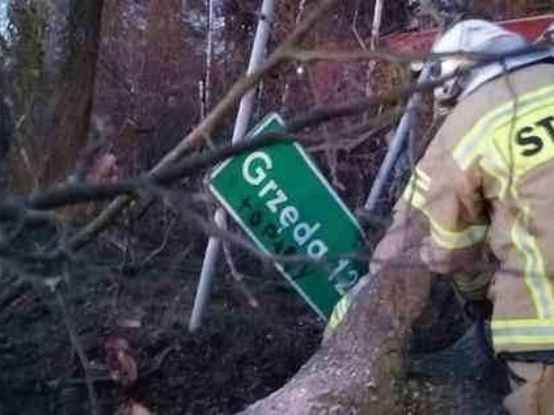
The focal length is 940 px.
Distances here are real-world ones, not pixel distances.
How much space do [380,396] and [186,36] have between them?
5.19 metres

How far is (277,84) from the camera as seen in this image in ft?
20.1

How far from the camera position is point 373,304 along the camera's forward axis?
317cm

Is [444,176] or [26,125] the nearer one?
[444,176]

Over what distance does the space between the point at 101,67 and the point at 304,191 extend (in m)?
4.23

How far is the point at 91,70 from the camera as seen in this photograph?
6868 mm

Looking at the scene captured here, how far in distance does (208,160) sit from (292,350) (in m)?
2.98

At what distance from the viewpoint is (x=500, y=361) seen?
9.12 feet

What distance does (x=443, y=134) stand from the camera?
107 inches

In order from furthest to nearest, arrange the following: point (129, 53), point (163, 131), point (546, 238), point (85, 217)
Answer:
1. point (129, 53)
2. point (163, 131)
3. point (85, 217)
4. point (546, 238)

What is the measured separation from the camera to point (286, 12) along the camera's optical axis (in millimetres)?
6711

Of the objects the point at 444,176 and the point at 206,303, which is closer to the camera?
the point at 444,176

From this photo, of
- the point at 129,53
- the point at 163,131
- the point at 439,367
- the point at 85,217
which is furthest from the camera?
the point at 129,53

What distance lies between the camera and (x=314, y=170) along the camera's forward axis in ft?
11.9

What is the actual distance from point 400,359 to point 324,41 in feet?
11.2

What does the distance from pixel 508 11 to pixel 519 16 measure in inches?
10.7

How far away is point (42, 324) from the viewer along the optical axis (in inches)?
186

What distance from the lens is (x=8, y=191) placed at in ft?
19.8

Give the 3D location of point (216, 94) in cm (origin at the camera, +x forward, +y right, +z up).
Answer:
(647, -41, 77)

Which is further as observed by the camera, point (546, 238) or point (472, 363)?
point (472, 363)

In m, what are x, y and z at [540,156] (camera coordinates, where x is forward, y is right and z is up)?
(2.49, 0.70, 0.14)

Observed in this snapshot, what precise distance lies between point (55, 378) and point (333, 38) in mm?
3335

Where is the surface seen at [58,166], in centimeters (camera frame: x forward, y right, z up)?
(656, -153, 28)
